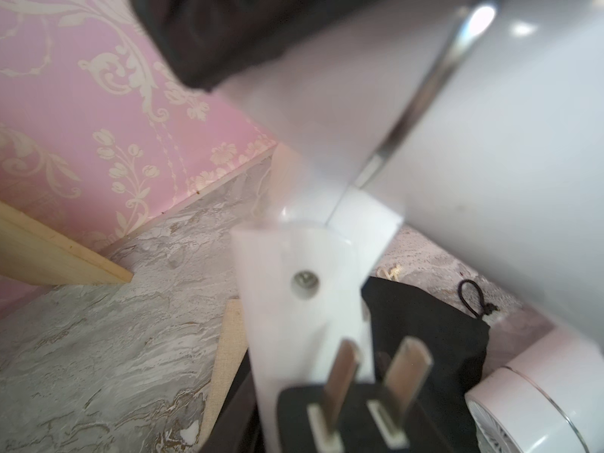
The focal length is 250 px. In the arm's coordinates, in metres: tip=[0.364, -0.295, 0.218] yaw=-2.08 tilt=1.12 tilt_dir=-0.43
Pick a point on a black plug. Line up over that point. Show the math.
Black plug: pixel (356, 411)
Spot straight below the gripper: (357, 403)
Gap right in the picture ≈ 0.013 m
Gap up in the picture ≈ -0.015 m
Picture right, in the arm's axes = (cos(yaw), sin(yaw)) = (cos(-2.08), sin(-2.08)) = (-0.487, -0.873)
Picture up, in the arm's axes = (-sin(yaw), cos(yaw)) = (0.873, -0.487)
Move = gap right · picture right + gap up · picture up = 0.013 · (-0.487, -0.873) + (-0.015) · (0.873, -0.487) = (-0.019, -0.004) m
Goal = tip + move = (0.364, -0.295) + (-0.019, -0.004) = (0.345, -0.299) m
Distance to move = √((-0.019)² + (-0.004)²) = 0.019 m
Lined up already (within 0.02 m)? 0.019 < 0.02, so yes
